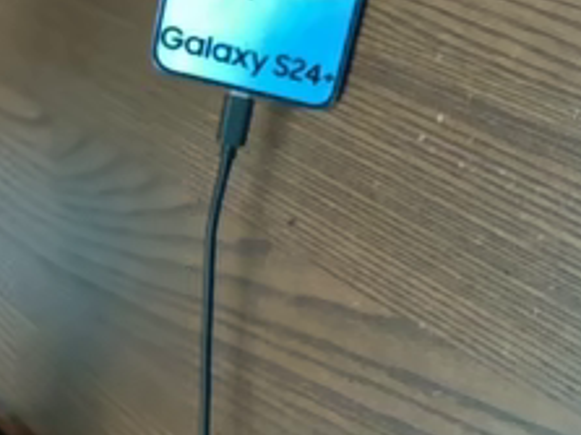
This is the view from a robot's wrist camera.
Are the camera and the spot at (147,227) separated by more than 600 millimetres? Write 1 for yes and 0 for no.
0
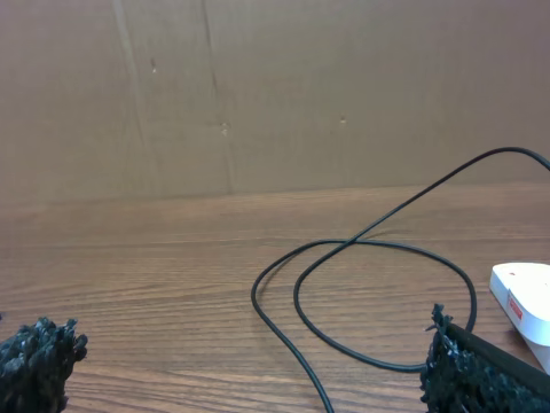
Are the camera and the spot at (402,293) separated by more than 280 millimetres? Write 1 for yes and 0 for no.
1
